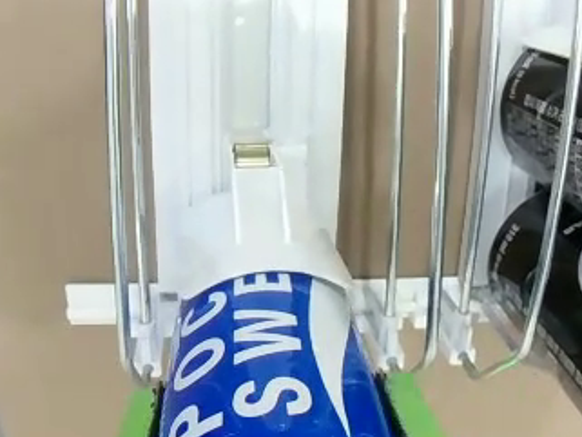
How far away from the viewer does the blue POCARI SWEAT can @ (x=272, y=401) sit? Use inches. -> It's roughly 4.3 in from the lens.
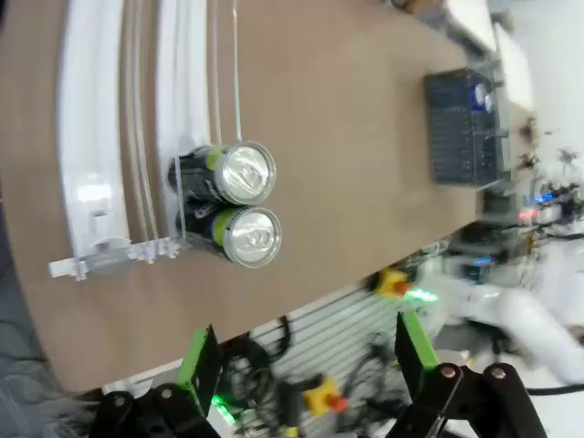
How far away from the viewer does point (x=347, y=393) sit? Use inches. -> It's roughly 33.3 in from the lens.
